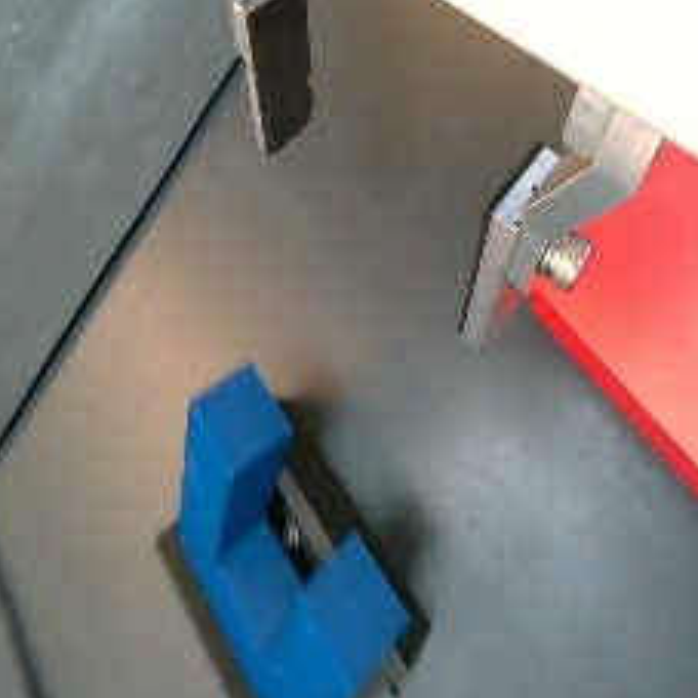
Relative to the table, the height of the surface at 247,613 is 5.0 cm.
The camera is 25.1 cm above the table.
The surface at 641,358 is 5.3 cm above the table.
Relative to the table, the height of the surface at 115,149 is 2.8 cm.
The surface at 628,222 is 5.3 cm above the table.
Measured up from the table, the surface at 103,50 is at 4.9 cm.
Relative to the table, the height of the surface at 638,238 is 5.3 cm.
